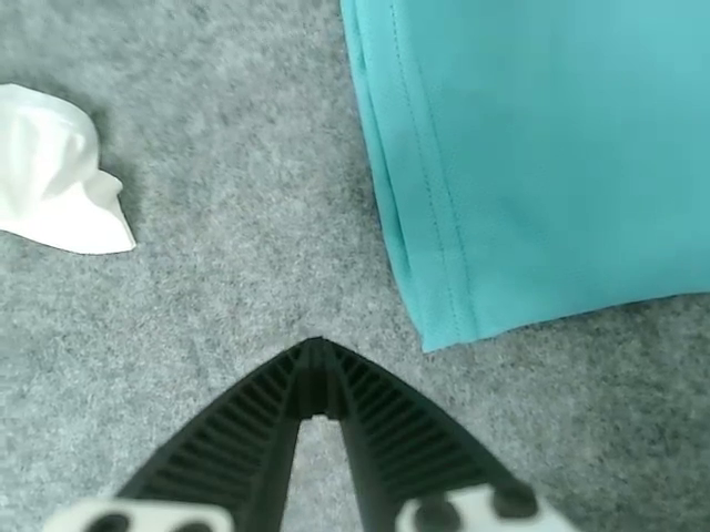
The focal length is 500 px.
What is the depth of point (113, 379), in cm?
20.2
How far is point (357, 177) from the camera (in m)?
0.182
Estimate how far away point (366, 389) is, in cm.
10.9
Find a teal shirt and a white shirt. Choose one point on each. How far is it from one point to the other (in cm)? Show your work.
Teal shirt: at (534, 166), depth ~ 17.0 cm
White shirt: at (56, 178), depth ~ 16.8 cm
Difference across the image ~ 16.1 cm
Depth difference = 17.0 - 16.8 = 0.2 cm
Total distance = sqrt(difference across the image**2 + depth difference**2) = sqrt(16.1**2 + 0.2**2) = 16.1 cm
